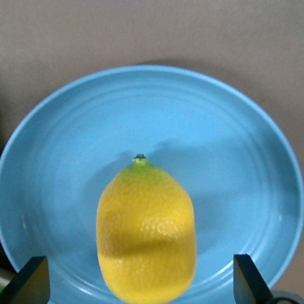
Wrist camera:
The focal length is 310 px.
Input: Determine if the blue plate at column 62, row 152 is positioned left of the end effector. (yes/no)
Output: yes
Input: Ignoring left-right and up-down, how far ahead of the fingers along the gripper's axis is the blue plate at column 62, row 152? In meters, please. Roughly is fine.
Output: 0.05
